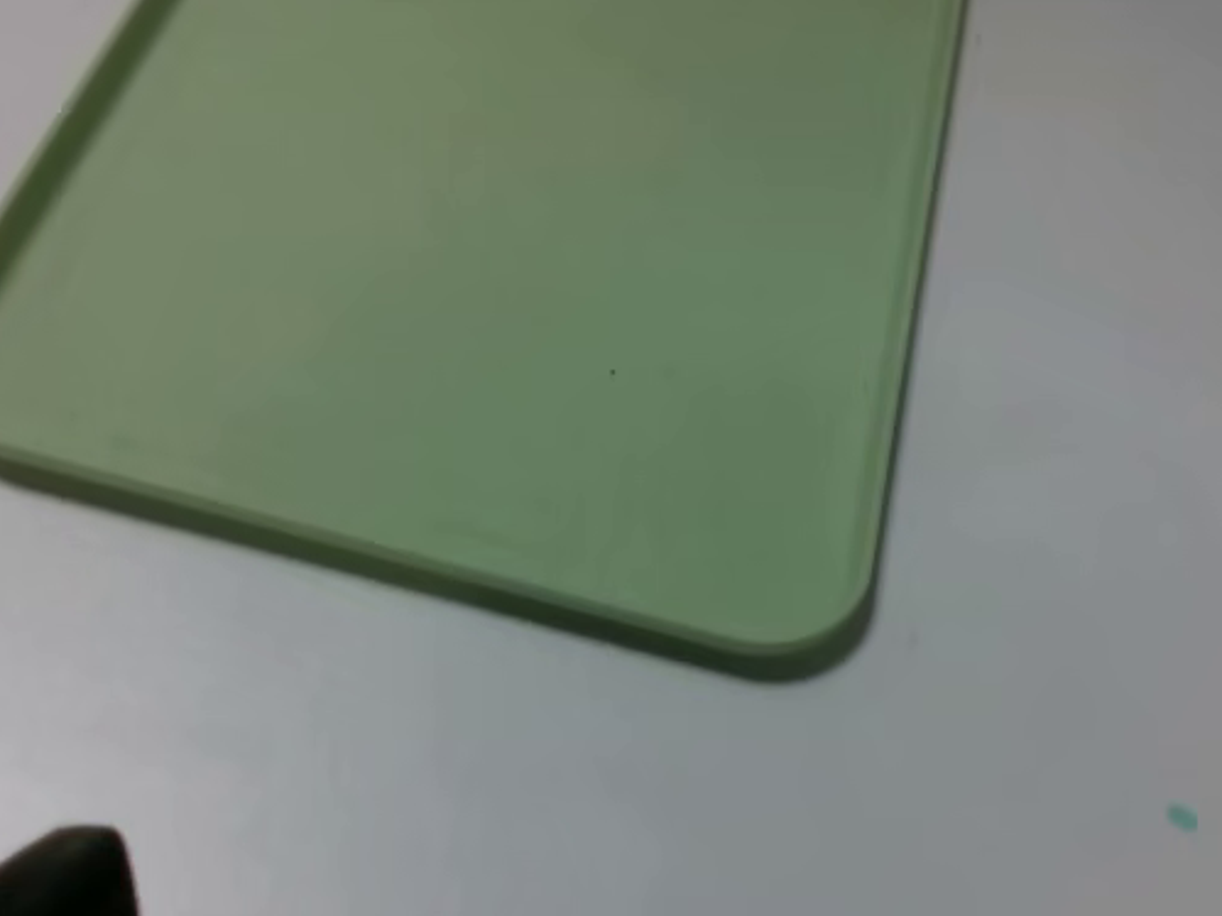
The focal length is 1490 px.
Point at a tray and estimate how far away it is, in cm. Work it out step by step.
Location: (520, 277)
Endpoints: (19, 178), (913, 324)
Apparent size = sqrt((913 - 19)^2 + (324 - 178)^2) = 906 px
Actual size: about 26.2 cm
Depth = focal length * actual size / apparent size = 1490 * 26.2 / 906 = 43.1 cm
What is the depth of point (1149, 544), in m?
0.424
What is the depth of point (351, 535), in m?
0.384
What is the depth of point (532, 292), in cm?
43.8
